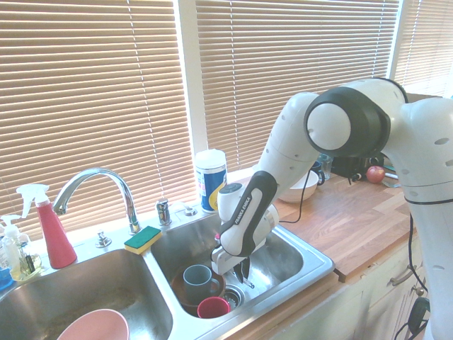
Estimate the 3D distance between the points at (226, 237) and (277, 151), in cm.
24.9
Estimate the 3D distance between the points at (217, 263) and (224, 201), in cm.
19.1
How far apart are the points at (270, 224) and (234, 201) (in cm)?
11.2
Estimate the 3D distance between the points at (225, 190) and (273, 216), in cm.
14.8
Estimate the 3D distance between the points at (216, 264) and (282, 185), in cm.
36.2
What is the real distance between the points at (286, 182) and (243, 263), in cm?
42.3
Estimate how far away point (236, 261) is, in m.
0.850
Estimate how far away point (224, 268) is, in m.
0.824
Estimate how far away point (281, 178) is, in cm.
57.2
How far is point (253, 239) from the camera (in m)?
0.658
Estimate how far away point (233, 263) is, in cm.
84.5
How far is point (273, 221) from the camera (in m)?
0.728
